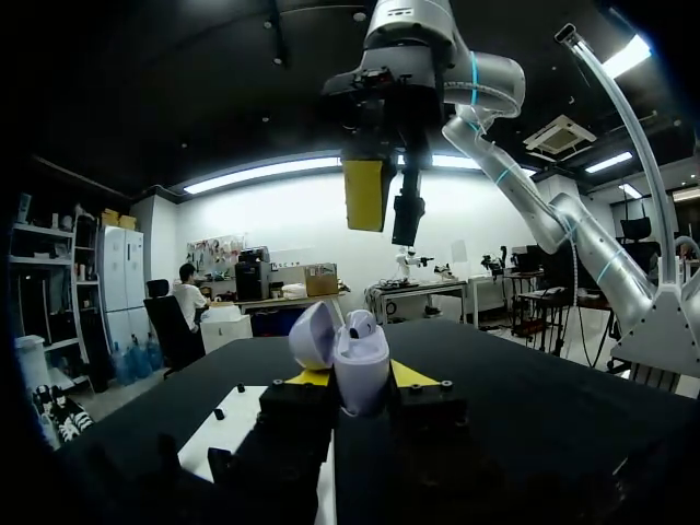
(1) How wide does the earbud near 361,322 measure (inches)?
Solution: Width-wise, the earbud near 361,322 comes in at 0.5 in.
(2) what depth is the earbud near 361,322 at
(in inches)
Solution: The camera sees the earbud near 361,322 at a depth of 4.3 in.
